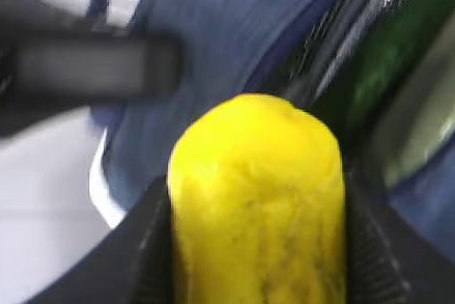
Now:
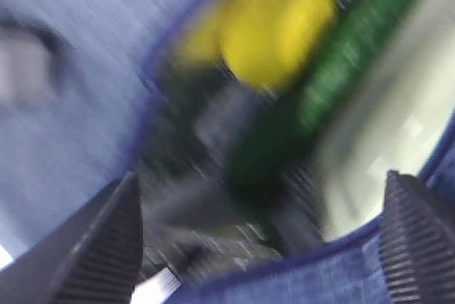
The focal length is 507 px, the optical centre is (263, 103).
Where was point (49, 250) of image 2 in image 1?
on the gripper
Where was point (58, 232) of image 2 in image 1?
on the gripper
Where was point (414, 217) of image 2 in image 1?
on the gripper
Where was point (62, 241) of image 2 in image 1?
on the gripper
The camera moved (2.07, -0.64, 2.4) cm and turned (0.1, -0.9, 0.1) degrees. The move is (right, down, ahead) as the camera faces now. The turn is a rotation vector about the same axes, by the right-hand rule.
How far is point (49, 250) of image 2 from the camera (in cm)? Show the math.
Match in image 1: it moves with the camera, so can't triangulate
Depth by eye: about 8.5 cm
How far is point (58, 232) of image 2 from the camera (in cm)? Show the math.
Match in image 1: it moves with the camera, so can't triangulate
Depth by eye: about 9.1 cm
